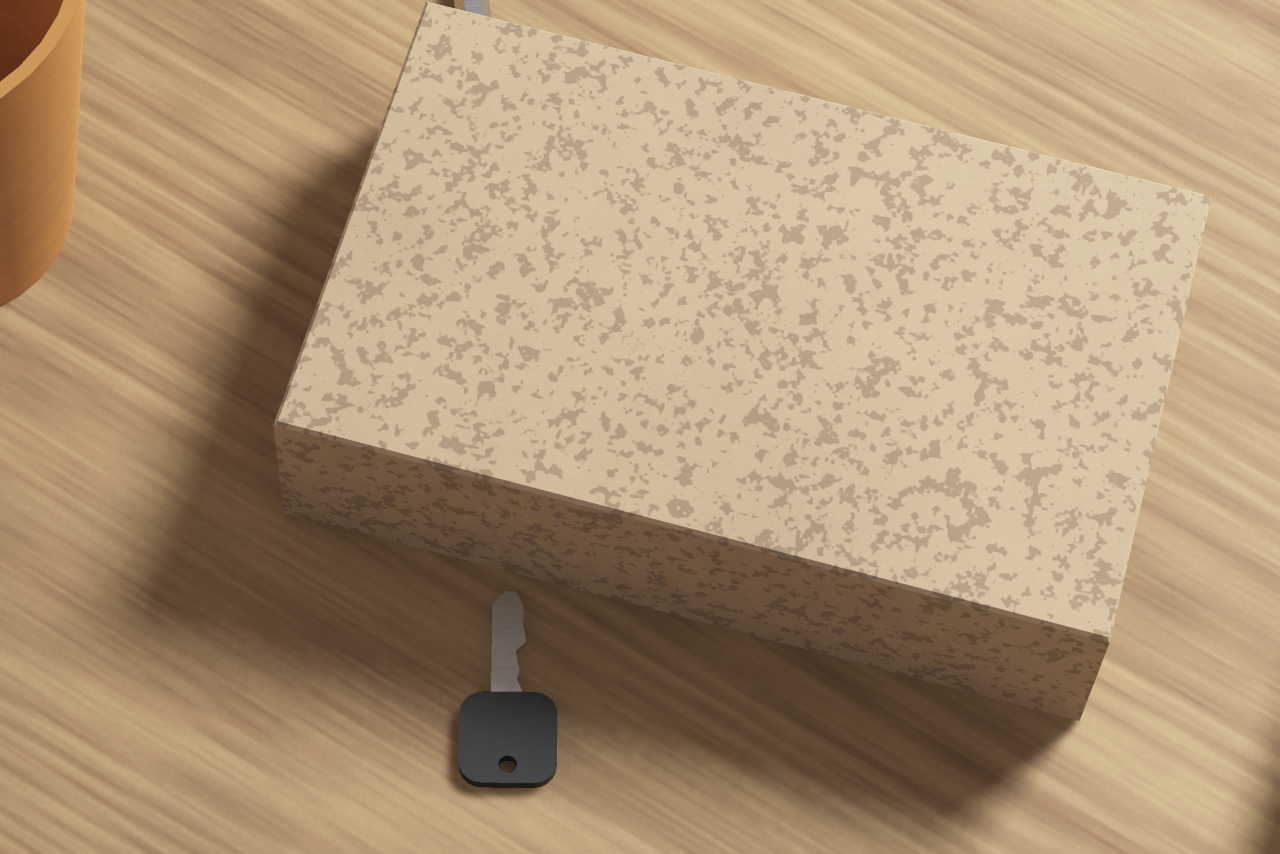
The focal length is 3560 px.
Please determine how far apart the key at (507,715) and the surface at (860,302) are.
approximately 116 millimeters
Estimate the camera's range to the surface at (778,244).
approximately 769 millimeters
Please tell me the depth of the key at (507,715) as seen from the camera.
approximately 760 millimeters
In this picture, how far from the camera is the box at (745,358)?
approximately 756 millimeters
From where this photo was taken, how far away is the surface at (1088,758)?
approximately 764 millimeters
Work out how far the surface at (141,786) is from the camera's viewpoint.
approximately 753 millimeters
